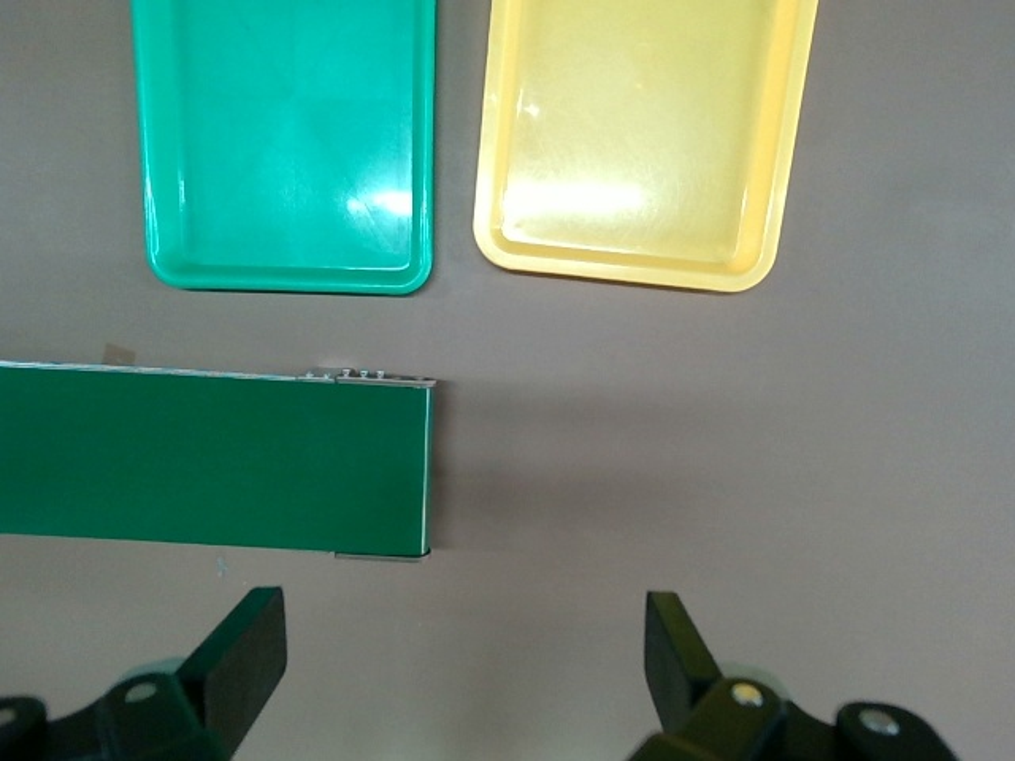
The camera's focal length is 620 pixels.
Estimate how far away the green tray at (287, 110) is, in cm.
53.5
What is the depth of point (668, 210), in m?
0.55
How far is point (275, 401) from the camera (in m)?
0.51
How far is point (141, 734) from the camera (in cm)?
9.5
